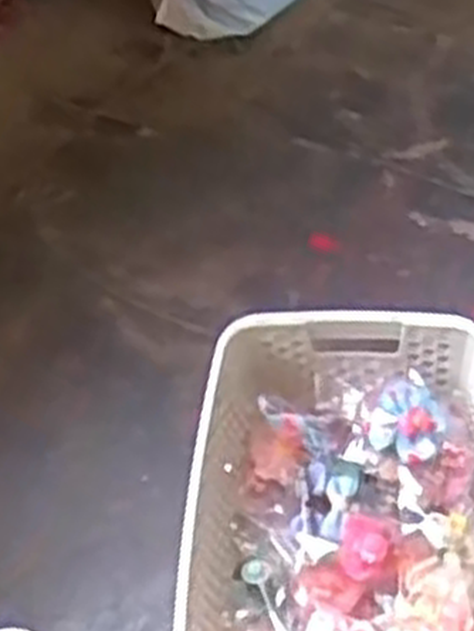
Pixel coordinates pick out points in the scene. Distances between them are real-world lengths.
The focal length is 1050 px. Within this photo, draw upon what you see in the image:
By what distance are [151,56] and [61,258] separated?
30.6cm

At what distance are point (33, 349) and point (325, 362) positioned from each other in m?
0.26

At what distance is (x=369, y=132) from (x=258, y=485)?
42.5 cm

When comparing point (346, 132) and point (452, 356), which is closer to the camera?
point (452, 356)

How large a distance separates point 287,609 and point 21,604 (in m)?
0.21

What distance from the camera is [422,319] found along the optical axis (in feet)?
2.37

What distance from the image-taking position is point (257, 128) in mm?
1000

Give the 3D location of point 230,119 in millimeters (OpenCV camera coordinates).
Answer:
(-7, -204, 1078)

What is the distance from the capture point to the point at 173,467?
2.687 feet

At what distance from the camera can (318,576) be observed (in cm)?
68.9

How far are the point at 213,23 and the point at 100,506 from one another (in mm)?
554

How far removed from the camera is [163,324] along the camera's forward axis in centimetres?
89.5

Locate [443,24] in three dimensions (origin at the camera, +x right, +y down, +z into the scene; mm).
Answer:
(220, -309, 1081)

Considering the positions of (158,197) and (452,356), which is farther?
(158,197)

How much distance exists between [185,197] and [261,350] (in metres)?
0.25

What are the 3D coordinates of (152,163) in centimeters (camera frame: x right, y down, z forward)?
(-8.2, -14.7, 100.7)

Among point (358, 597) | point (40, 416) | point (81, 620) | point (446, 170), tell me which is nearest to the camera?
point (358, 597)

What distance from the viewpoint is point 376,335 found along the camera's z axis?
74.4cm

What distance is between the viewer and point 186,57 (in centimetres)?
112.1

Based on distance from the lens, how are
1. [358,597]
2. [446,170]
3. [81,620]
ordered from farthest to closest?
[446,170], [81,620], [358,597]

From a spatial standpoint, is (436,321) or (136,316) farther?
(136,316)

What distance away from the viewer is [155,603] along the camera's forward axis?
0.76 metres

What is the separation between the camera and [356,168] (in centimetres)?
97.7
